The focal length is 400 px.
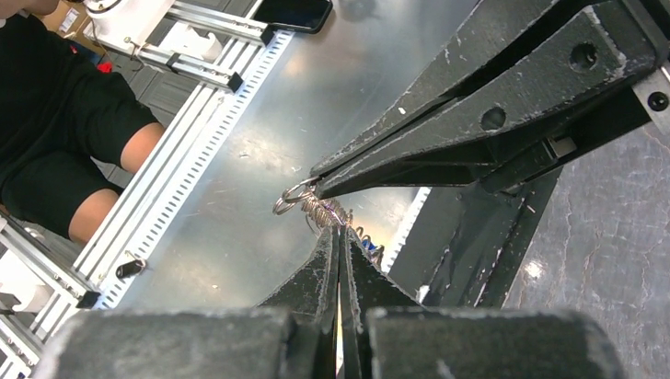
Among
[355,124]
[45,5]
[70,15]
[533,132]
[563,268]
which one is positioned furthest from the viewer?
[70,15]

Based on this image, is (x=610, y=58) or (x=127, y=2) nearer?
(x=610, y=58)

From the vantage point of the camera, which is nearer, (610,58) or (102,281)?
(610,58)

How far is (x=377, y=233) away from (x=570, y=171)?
261mm

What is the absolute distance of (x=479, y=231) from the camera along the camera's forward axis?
0.503 m

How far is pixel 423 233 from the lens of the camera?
1.710 ft

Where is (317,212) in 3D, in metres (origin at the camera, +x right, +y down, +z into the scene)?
(-0.008, 0.010, 0.174)

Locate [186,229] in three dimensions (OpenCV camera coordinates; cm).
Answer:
(-23.5, 6.4, 63.2)

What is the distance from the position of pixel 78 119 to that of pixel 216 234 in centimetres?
53.3

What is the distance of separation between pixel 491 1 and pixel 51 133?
1.000 meters

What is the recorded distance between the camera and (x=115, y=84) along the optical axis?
943mm

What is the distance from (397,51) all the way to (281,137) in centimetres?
23.5

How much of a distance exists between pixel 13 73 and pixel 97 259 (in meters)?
0.436

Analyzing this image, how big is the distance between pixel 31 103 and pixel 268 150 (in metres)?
0.566

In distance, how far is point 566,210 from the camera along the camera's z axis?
1.593 ft

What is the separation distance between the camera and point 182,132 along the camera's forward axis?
2.334 feet

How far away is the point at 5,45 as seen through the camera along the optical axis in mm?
762

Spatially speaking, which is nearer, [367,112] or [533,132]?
[533,132]

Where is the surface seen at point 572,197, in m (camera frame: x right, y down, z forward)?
(0.299, 0.010, 0.489)

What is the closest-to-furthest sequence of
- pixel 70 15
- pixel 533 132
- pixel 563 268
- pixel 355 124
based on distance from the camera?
1. pixel 533 132
2. pixel 563 268
3. pixel 355 124
4. pixel 70 15

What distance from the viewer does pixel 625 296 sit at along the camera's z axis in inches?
17.11

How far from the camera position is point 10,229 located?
0.709 m

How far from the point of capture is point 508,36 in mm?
124
